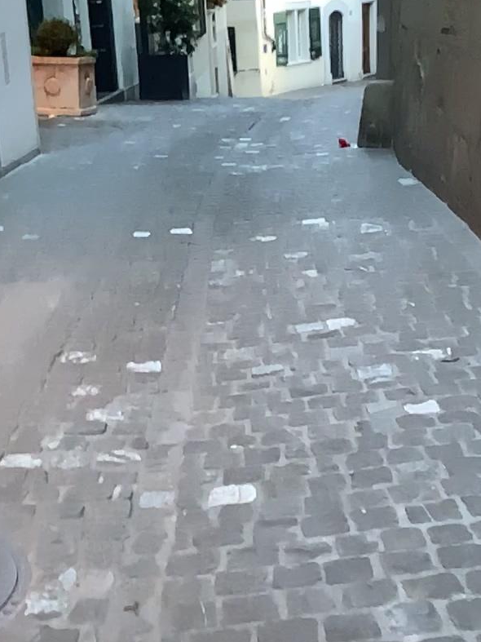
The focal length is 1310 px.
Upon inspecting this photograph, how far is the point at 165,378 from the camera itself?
3870 millimetres

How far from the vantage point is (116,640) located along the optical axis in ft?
7.94

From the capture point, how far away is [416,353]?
389 cm

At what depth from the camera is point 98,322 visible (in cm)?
446

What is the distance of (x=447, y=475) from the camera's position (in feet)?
9.80

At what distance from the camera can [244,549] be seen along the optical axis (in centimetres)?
274
